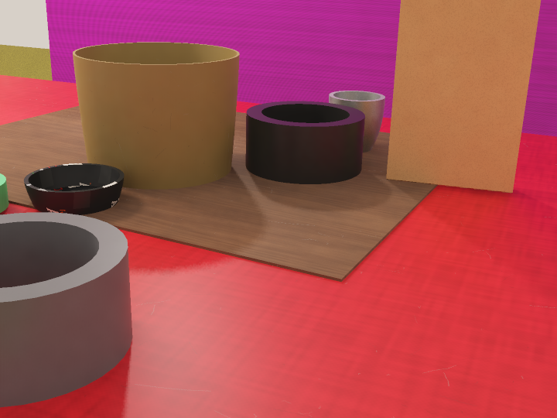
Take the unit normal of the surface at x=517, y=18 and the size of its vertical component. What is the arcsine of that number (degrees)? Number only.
0
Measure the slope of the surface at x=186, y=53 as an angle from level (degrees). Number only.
88
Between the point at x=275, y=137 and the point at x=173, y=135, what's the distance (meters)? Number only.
0.08
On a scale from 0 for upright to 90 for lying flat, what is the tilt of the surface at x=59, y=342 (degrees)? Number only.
0
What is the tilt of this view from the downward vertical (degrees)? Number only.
70
